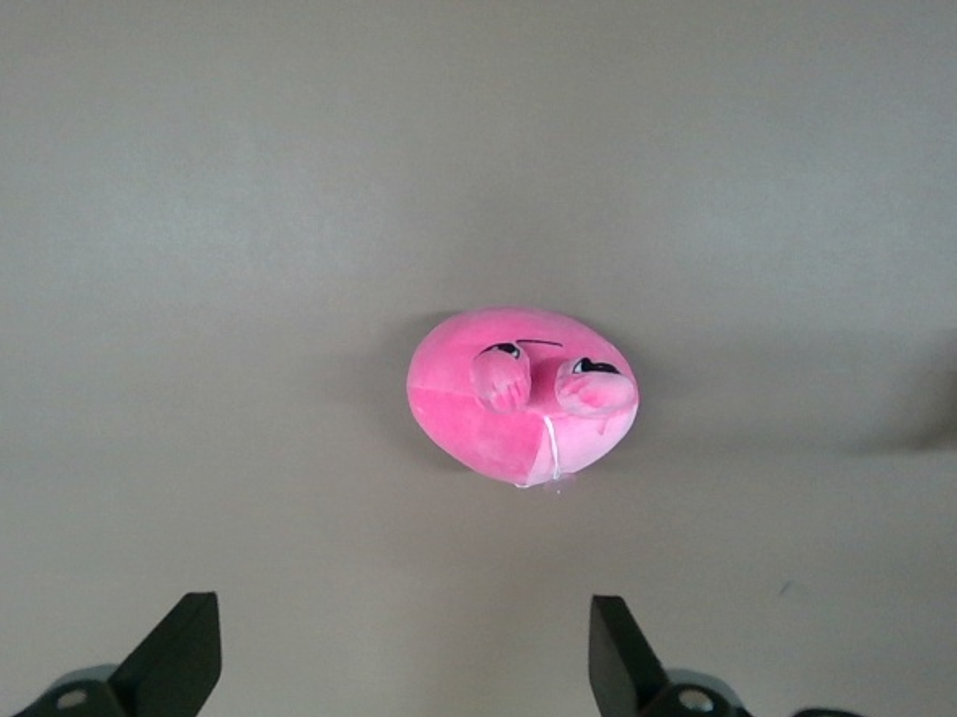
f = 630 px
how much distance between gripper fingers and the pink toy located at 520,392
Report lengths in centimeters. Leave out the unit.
26.4
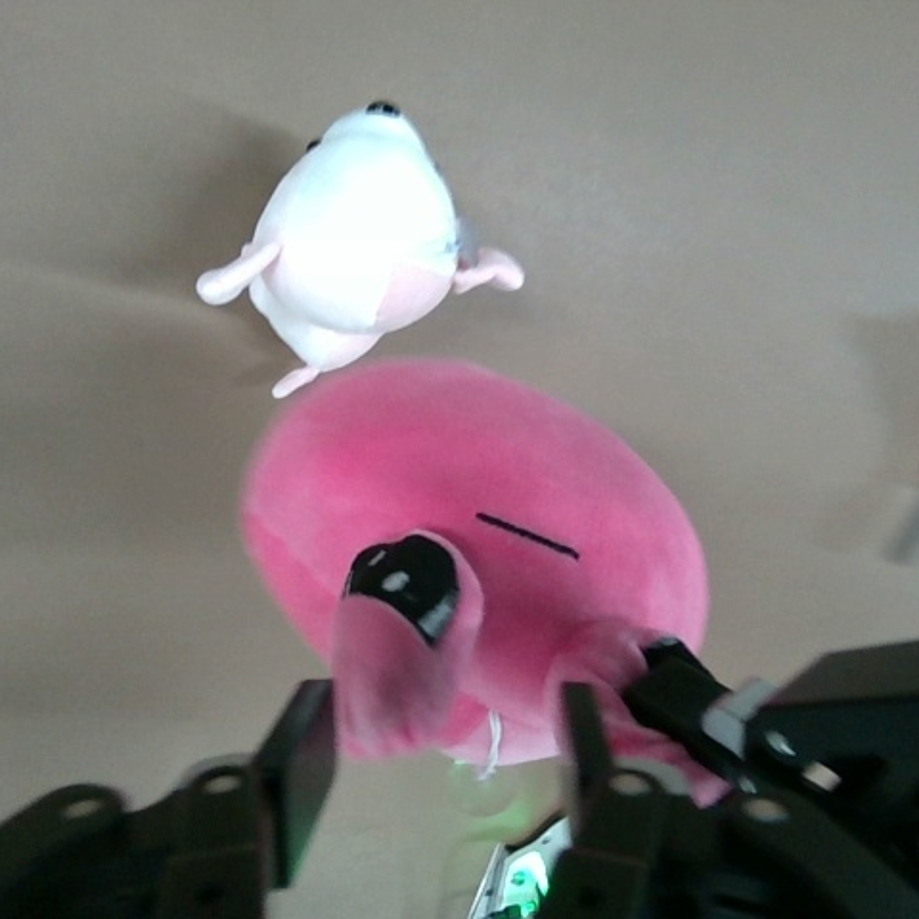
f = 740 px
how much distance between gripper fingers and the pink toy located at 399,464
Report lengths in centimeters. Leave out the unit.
10.4
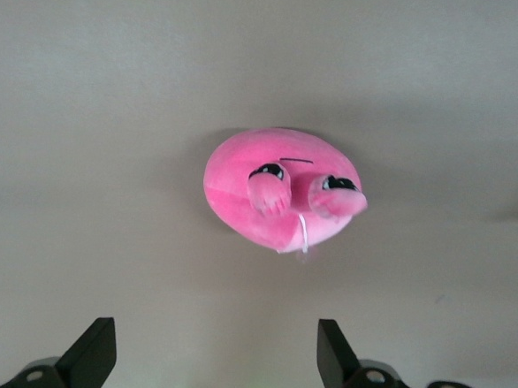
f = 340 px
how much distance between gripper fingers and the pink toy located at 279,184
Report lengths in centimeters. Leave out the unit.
17.0
